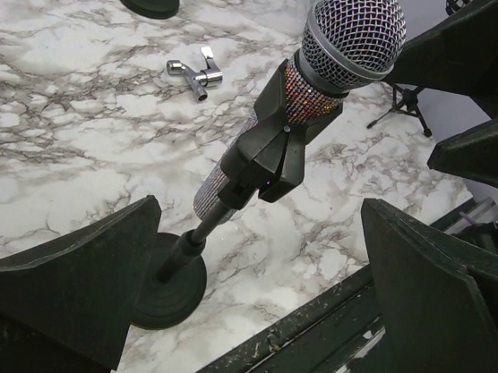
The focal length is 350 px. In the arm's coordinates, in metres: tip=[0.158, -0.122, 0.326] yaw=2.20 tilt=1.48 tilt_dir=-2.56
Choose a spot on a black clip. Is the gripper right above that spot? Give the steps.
Black clip: at (275, 136)
Where the gripper would land: (139, 321)
Gap right in the image ≈ 0.008 m
Gap up in the image ≈ 0.043 m
Image right, in the arm's axes = (cos(yaw), sin(yaw)) = (cos(2.20), sin(2.20)) = (-0.589, 0.808)
Image up, in the arm's axes = (-sin(yaw), cos(yaw)) = (-0.808, -0.589)
Move = gap right × image right + gap up × image up = 0.008 × (-0.589, 0.808) + 0.043 × (-0.808, -0.589) = (-0.039, -0.019) m
Goal = tip + move = (0.158, -0.122) + (-0.039, -0.019) = (0.119, -0.141) m
Length of the move = √((-0.039)² + (-0.019)²) = 0.043 m
Lined up (within 0.02 m)? 0.043 ≥ 0.02, so no
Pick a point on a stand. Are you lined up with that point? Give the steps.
Stand: at (172, 288)
Where the gripper would land: (139, 321)
Gap right in the image ≈ 0.026 m
Gap up in the image ≈ 0.036 m
Image right, in the arm's axes = (cos(yaw), sin(yaw)) = (cos(2.20), sin(2.20)) = (-0.589, 0.808)
Image up, in the arm's axes = (-sin(yaw), cos(yaw)) = (-0.808, -0.589)
Move = gap right × image right + gap up × image up = 0.026 × (-0.589, 0.808) + 0.036 × (-0.808, -0.589) = (-0.044, 0.000) m
Goal = tip + move = (0.158, -0.122) + (-0.044, 0.000) = (0.114, -0.122) m
Length of the move = √((-0.044)² + 0.000²) = 0.044 m
Lined up (within 0.02 m)? 0.044 ≥ 0.02, so no
